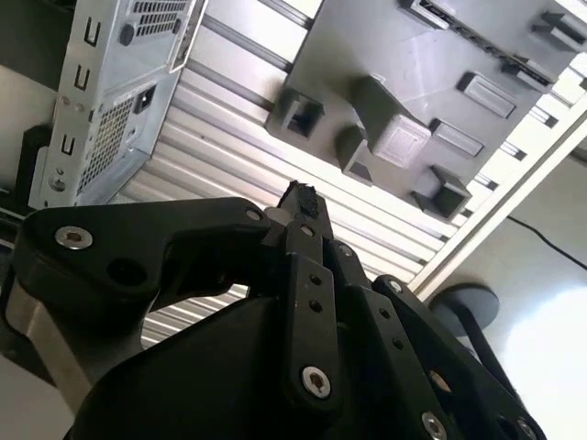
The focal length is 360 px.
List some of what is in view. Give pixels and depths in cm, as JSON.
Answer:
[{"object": "tray", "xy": [385, 65], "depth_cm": 32.0}]

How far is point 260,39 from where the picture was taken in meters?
0.315

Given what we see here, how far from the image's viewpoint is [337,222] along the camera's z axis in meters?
0.414

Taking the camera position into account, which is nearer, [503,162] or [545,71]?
[545,71]

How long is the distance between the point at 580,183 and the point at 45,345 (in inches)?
63.18

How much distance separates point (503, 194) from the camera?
396 mm

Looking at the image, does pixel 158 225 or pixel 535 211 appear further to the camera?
pixel 535 211

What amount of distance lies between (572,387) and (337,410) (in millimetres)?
2511

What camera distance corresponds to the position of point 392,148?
0.710 feet

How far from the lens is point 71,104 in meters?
0.177

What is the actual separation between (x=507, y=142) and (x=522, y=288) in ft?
4.723

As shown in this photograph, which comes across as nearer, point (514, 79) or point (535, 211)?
point (514, 79)

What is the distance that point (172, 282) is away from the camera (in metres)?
0.092

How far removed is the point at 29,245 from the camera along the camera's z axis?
0.064 m

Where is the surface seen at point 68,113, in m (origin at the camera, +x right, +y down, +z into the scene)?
(-0.112, -0.053, 0.180)

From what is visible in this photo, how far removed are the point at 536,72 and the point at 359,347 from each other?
0.323 meters

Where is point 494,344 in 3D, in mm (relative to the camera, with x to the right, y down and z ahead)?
(960, 593, 1705)

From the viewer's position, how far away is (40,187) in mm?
204
